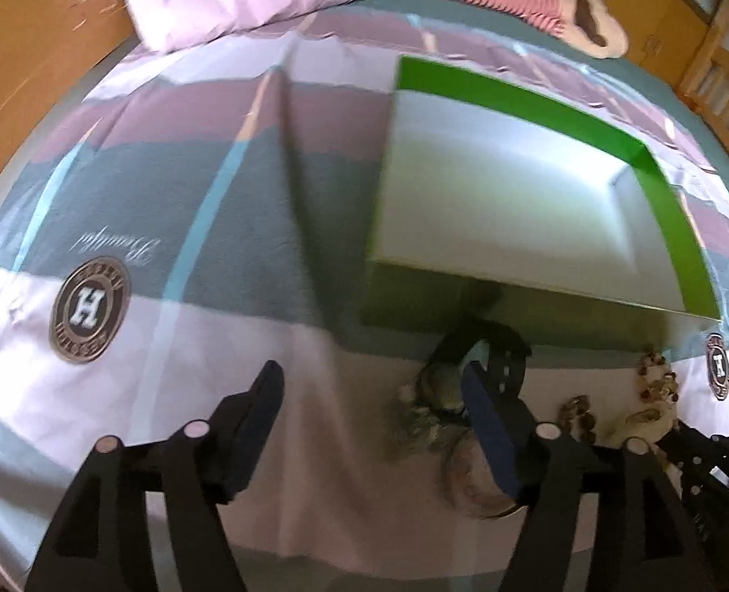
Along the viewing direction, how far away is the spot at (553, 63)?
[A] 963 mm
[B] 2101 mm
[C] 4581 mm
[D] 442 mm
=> [D]
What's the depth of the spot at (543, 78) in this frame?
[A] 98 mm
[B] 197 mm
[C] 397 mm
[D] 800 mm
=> [C]
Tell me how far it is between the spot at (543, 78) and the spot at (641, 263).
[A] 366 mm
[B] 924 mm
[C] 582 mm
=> [A]
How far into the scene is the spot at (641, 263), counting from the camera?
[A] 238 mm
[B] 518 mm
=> [A]
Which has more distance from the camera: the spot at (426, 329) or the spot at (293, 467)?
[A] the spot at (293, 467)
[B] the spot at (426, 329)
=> [B]
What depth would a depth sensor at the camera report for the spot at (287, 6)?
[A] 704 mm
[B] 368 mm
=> [B]
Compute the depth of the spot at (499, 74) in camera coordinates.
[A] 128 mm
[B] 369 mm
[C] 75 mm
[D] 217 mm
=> [B]
